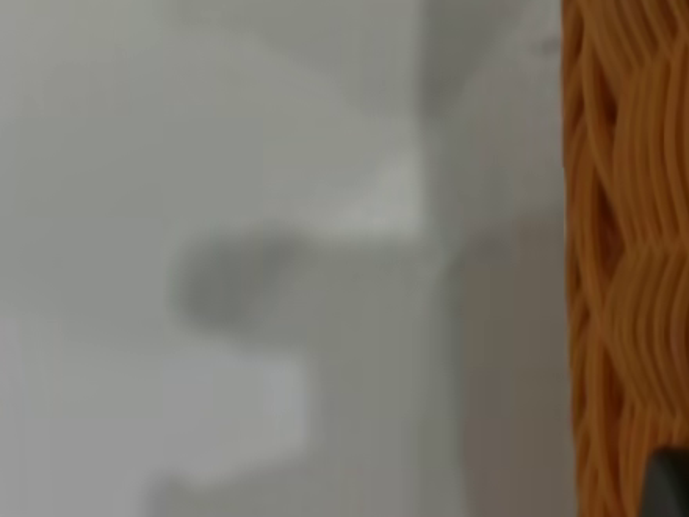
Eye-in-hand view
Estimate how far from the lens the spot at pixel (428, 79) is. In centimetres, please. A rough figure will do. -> About 28 cm from the camera.
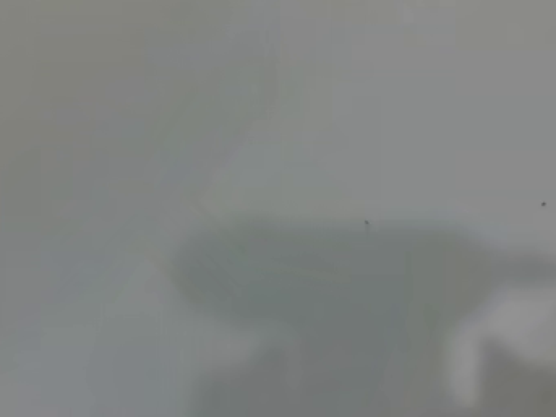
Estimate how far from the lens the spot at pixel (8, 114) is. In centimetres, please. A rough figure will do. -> About 35 cm from the camera.
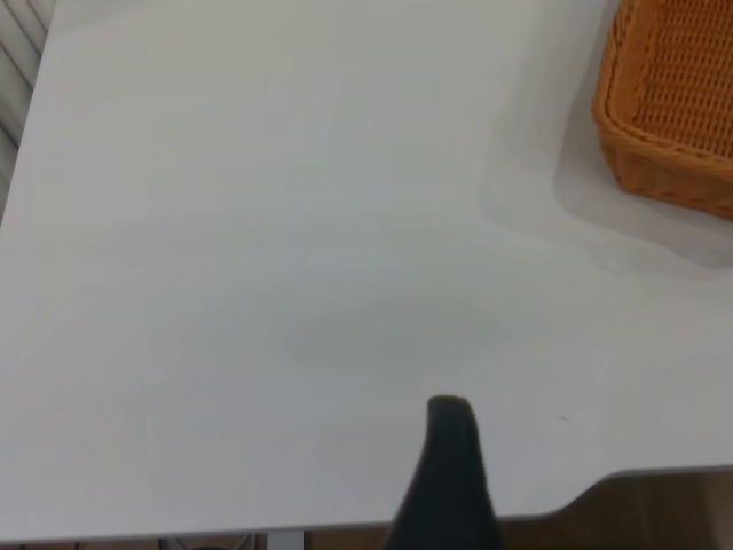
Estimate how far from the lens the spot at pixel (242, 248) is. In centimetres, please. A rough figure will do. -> About 55 cm from the camera.
